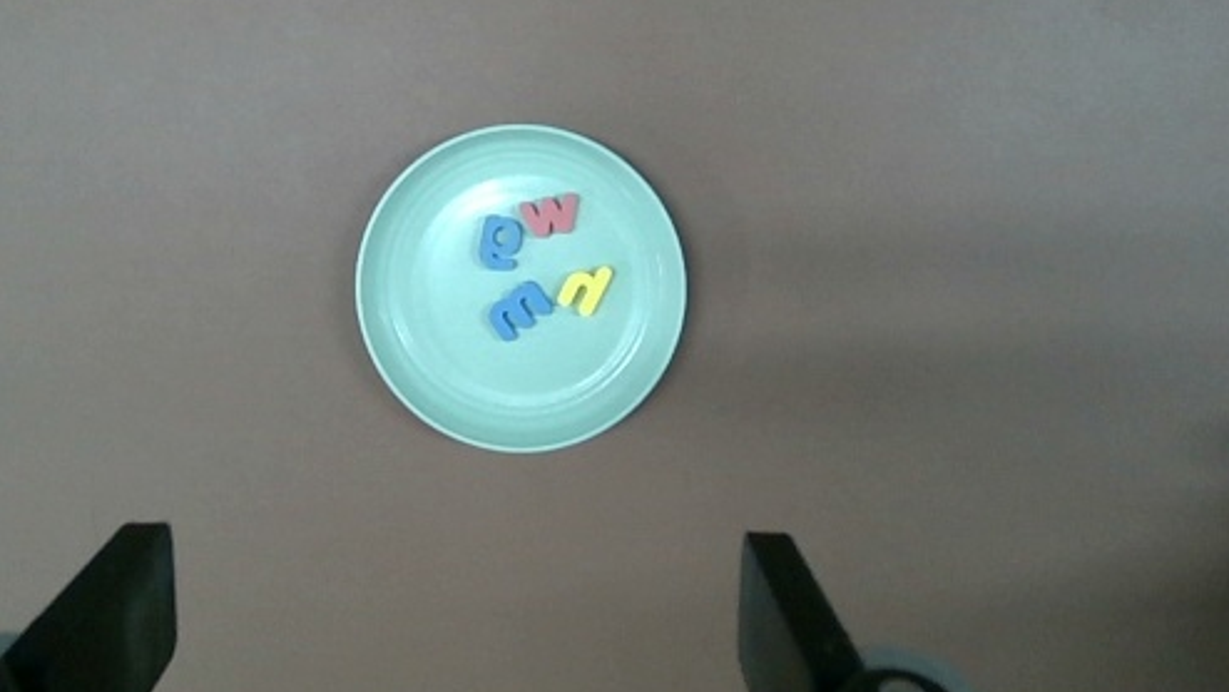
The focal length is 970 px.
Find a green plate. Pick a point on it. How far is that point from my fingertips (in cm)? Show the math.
Where the fingertips would meet: pixel (459, 579), depth ≈ 16.4 cm
Green plate: pixel (516, 377), depth ≈ 60.5 cm
Forward = object depth - fingertip depth = 60.5 - 16.4 = 44.1 cm
Right of the fingertips ≈ 0.8 cm
Down from the fingertips ≈ 3.9 cm
Straight-line distance = √(forward² + right² + down²) = √(44.1² + 0.8² + 3.9²) = 44.3 cm
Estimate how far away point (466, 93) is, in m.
0.602
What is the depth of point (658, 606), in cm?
61.7
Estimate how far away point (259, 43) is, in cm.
60.5
